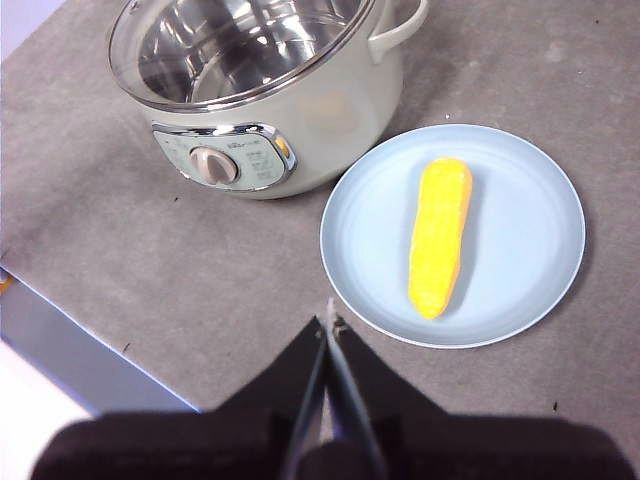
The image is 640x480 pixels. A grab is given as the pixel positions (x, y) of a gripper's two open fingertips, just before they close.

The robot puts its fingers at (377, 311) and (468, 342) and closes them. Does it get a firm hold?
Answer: No

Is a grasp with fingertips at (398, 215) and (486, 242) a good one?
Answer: Yes

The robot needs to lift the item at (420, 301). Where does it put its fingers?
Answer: [[402, 241], [477, 247]]

